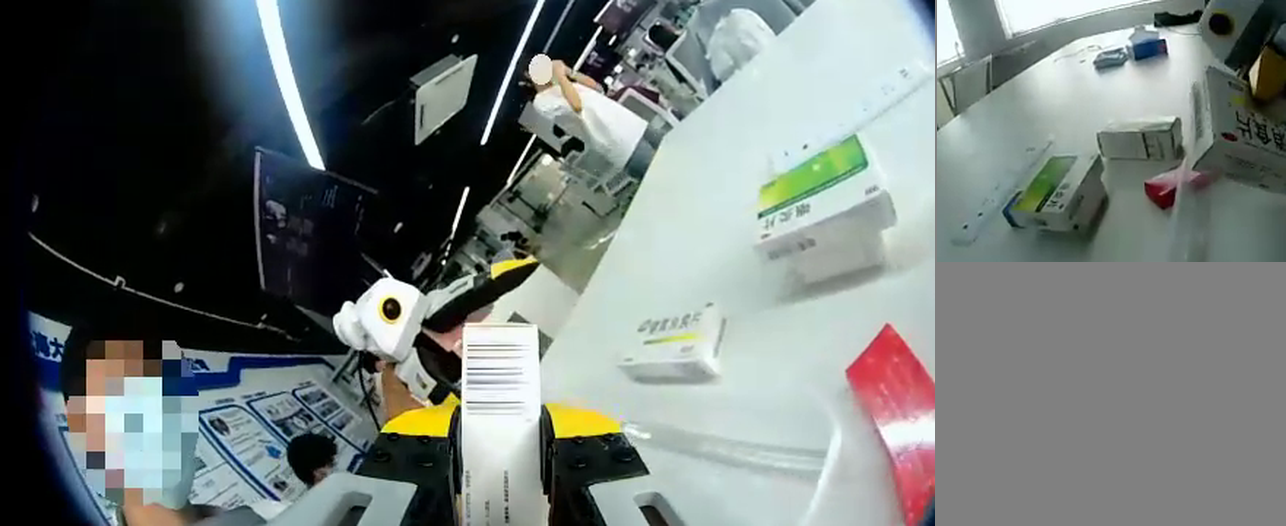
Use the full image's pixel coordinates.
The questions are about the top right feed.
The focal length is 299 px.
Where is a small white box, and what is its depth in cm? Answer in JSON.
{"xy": [1137, 138], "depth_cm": 44.8}
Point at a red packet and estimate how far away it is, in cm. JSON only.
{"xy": [1167, 188], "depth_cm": 35.8}
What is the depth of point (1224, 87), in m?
0.171
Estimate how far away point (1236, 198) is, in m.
0.342
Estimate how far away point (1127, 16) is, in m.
2.397
